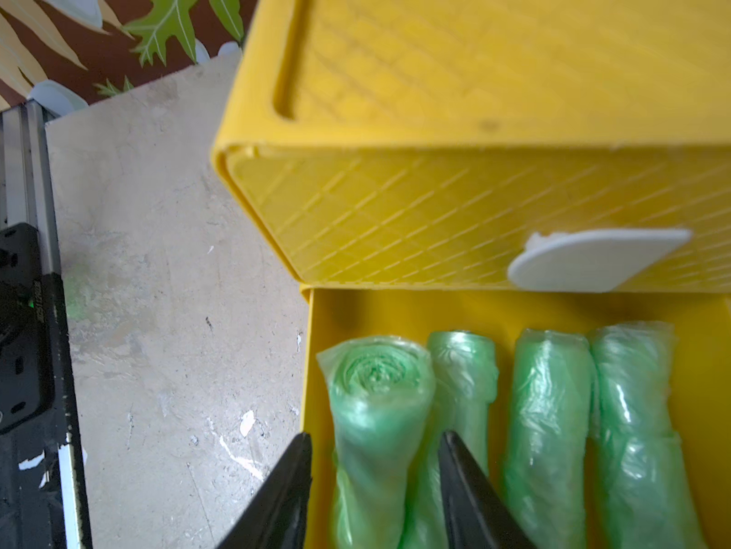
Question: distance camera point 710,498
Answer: 133 millimeters.

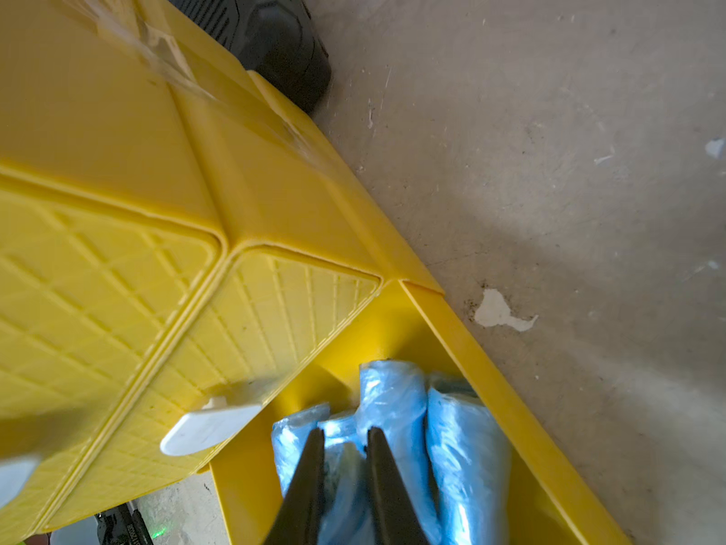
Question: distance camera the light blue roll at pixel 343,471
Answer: 75 millimeters.

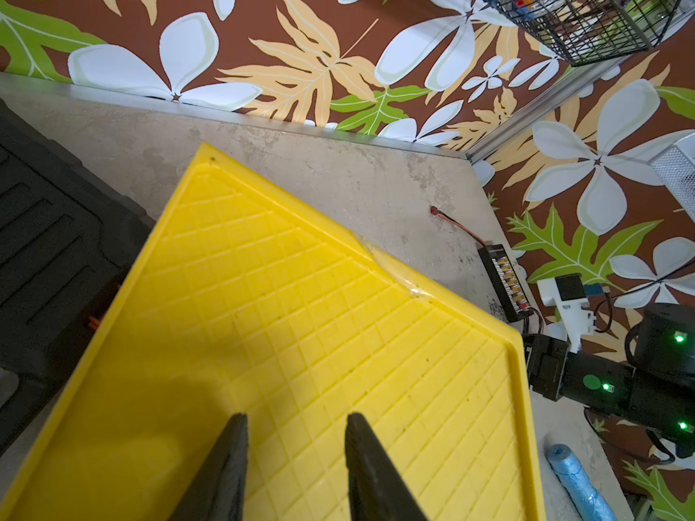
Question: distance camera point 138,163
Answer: 318 millimeters.

